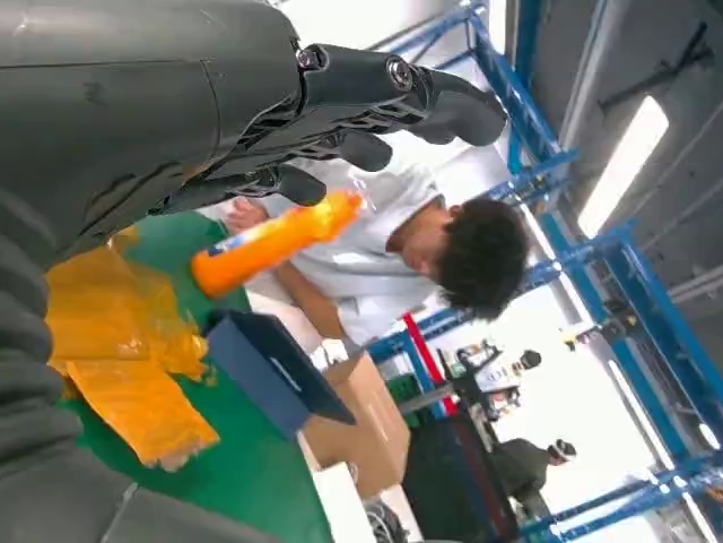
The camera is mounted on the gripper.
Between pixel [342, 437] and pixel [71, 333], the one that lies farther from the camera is pixel [342, 437].
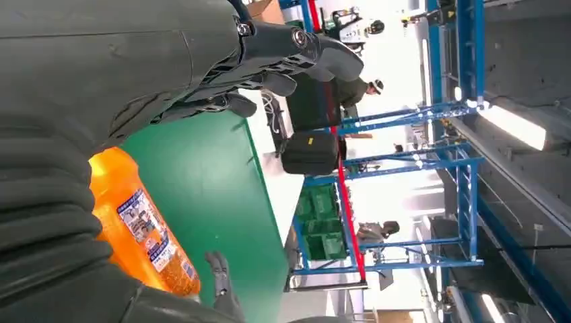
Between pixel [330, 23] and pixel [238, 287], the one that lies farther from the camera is pixel [330, 23].
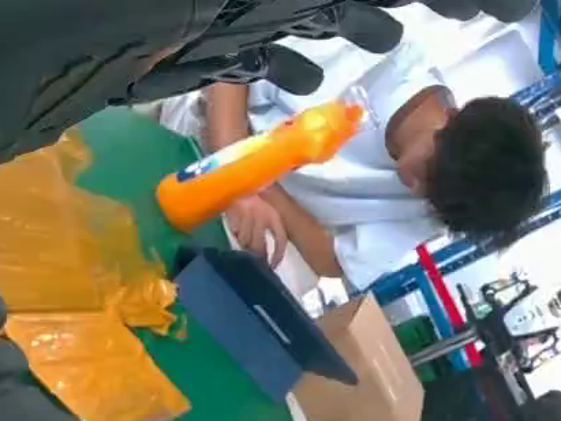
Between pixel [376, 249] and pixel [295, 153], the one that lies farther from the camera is pixel [376, 249].
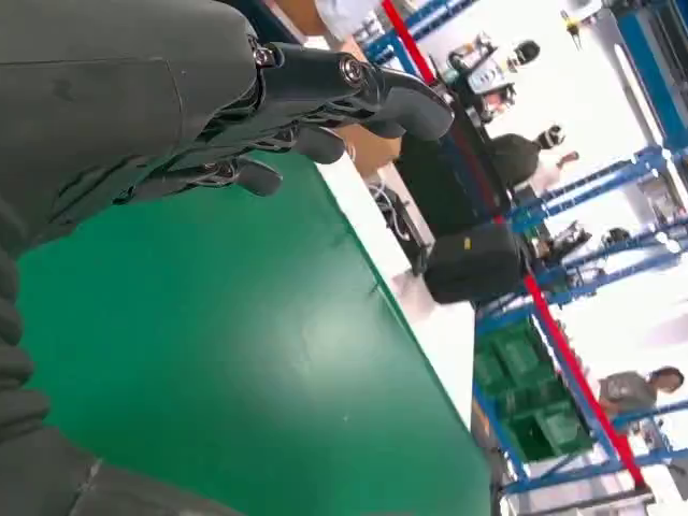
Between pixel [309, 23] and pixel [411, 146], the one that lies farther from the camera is pixel [411, 146].
